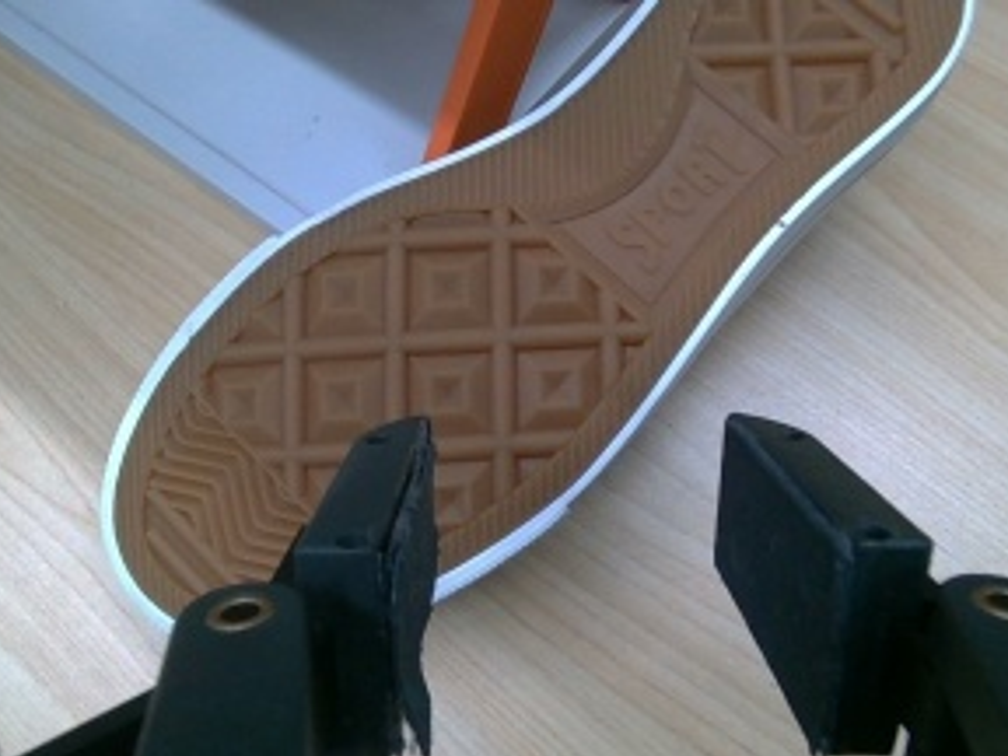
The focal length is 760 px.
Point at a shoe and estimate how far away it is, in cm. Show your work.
Location: (505, 295)
Edge pixels: (460, 152), (636, 426)
Size in pixels = sqrt((636 - 460)**2 + (426 - 152)**2) = 326 px
Physical size ~ 7.4 cm
Depth = focal length * physical size / size in pixels = 760 * 7.4 / 326 = 17.3 cm
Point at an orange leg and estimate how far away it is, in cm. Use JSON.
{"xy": [505, 71], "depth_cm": 21.4}
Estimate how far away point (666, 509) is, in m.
0.213
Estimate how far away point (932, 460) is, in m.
0.218
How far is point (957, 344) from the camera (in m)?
0.229
